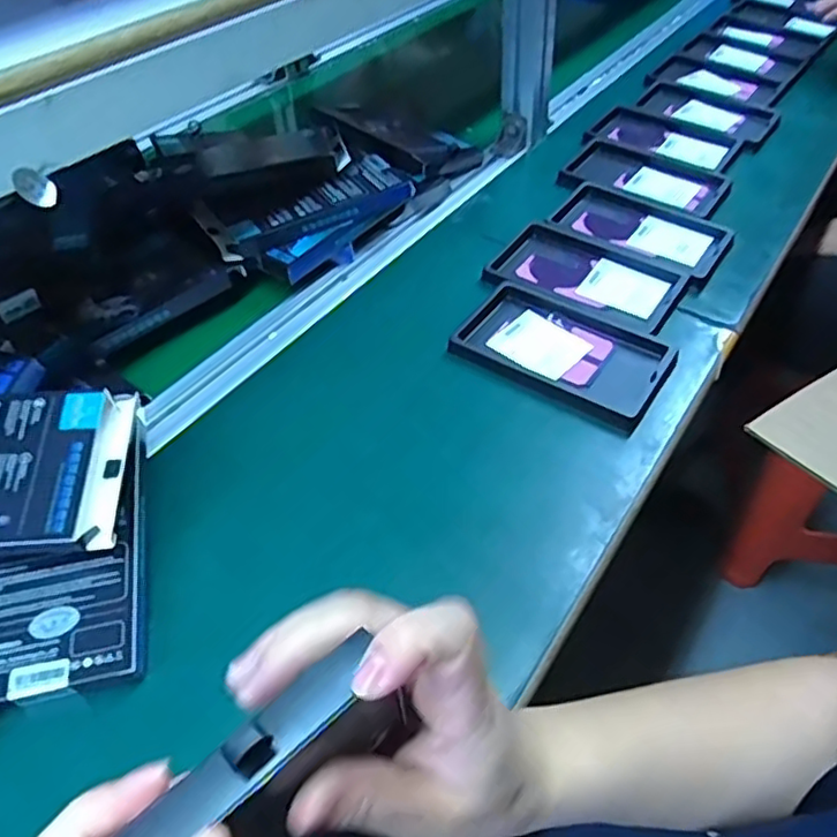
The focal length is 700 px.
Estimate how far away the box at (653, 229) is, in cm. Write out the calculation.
Edges: (571, 195), (719, 261)
Real span ≈ 15.2 cm
Span in the image = √((719 - 571)² + (261 - 195)²) = 162 px
Depth = focal length × real span / span in the image = 700 × 15.2 / 162 = 65.7 cm
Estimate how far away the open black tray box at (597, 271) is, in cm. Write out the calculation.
Edges: (504, 250), (674, 307)
Real span ≈ 15.6 cm
Span in the image = √((674 - 504)² + (307 - 250)²) = 179 px
Depth = focal length × real span / span in the image = 700 × 15.6 / 179 = 61.0 cm
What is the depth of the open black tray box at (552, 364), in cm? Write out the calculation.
Edges: (476, 310), (657, 393)
Real span ≈ 15.5 cm
Span in the image = √((657 - 476)² + (393 - 310)²) = 199 px
Depth = focal length × real span / span in the image = 700 × 15.5 / 199 = 54.5 cm
